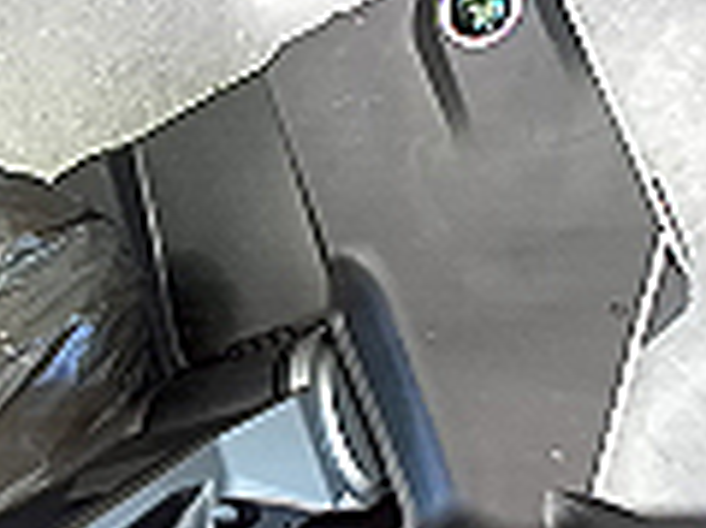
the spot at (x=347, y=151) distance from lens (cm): 42.4
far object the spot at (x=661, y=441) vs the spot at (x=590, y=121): spot at (x=661, y=441)
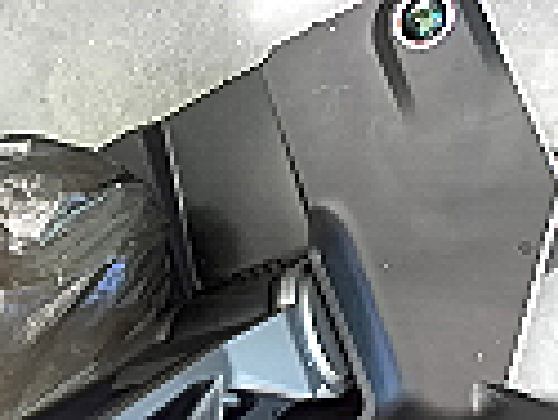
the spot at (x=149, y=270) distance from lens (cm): 39.4
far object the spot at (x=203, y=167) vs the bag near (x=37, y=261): spot at (x=203, y=167)
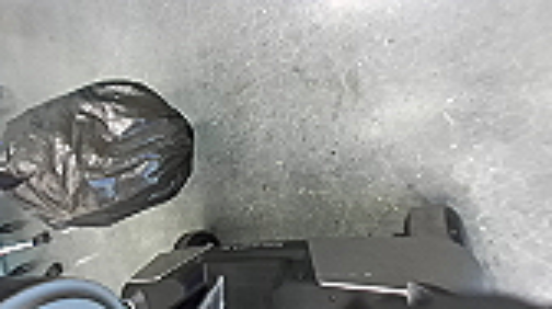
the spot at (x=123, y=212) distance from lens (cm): 53.4
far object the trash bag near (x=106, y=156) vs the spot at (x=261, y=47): spot at (x=261, y=47)
